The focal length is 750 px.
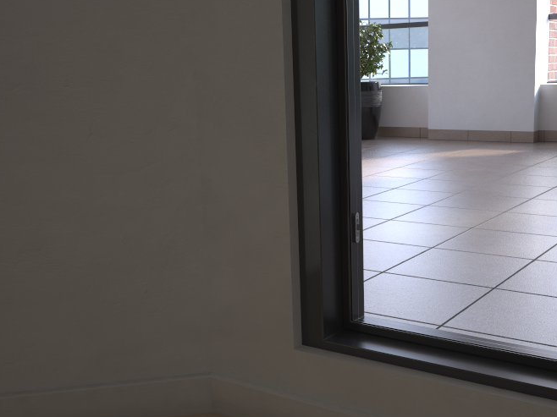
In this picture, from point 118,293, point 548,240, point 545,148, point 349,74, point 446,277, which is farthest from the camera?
point 545,148

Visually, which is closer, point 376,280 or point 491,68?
point 376,280

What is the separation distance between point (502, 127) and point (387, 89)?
128 cm

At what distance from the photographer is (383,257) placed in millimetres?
2766

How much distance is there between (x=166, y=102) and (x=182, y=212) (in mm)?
248

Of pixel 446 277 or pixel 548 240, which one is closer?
pixel 446 277

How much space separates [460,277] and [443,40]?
4.71 m

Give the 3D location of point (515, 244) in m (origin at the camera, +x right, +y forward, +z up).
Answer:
(0.92, 2.88, -0.14)

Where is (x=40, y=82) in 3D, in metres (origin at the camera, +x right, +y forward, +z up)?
(-0.50, 1.62, 0.27)

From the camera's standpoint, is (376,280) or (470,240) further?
(470,240)

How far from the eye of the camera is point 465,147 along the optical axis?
625cm

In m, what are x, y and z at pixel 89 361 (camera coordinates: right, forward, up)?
(-0.43, 1.74, -0.35)

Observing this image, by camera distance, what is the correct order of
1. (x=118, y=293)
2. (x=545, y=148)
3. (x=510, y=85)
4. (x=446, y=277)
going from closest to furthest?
(x=118, y=293)
(x=446, y=277)
(x=545, y=148)
(x=510, y=85)

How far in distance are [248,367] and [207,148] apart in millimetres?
506

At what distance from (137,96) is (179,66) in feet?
0.37

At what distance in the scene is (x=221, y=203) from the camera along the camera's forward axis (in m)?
1.68

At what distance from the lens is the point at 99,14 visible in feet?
5.28

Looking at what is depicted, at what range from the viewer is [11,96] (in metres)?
1.61

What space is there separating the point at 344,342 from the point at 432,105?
221 inches

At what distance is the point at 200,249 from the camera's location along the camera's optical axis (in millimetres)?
1731

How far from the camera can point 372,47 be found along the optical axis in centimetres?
699

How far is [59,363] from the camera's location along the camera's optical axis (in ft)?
5.68

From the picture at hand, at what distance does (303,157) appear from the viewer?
156cm
